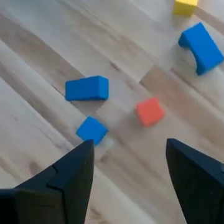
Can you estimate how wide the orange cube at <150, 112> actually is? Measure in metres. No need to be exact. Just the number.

0.03

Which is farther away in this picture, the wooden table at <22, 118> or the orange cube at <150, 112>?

wooden table

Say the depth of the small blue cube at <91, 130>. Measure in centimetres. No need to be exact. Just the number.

27

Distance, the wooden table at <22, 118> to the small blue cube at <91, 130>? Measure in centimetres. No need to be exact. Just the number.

12

